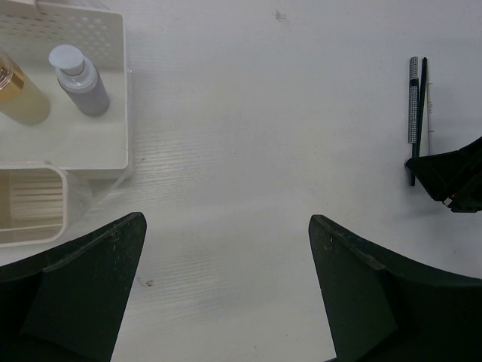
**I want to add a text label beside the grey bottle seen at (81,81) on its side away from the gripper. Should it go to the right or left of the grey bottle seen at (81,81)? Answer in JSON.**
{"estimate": "left"}

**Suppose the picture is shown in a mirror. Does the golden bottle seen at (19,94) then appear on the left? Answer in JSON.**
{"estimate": "no"}

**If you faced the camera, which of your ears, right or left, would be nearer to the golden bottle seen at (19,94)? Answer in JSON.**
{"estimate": "right"}

